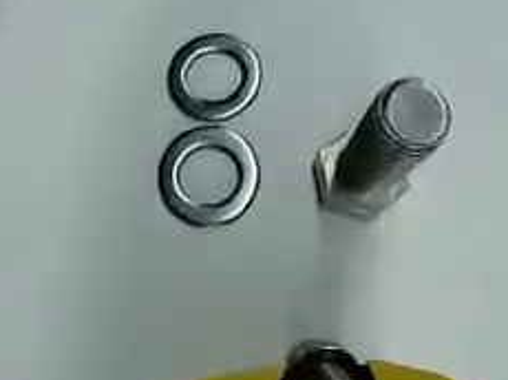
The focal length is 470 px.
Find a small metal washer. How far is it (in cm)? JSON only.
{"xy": [213, 138], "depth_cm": 16.6}
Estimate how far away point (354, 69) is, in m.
0.181
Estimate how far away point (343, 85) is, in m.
0.179
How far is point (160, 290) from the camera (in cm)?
15.1
